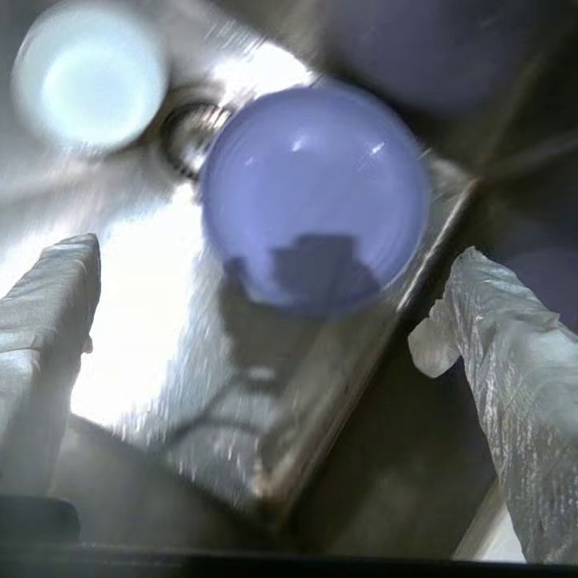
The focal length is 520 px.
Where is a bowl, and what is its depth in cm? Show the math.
Position in the image: (88, 75)
Edge pixels: (20, 46), (163, 98)
Apparent size = √((163 − 20)² + (98 − 46)²) = 152 px
True size ≈ 12.0 cm
Depth = focal length × true size ÷ apparent size = 520 × 12.0 ÷ 152 = 41.1 cm
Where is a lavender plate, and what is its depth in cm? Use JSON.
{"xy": [312, 177], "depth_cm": 46.6}
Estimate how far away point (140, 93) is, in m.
0.423
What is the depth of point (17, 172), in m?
0.455
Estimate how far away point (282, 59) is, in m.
0.469
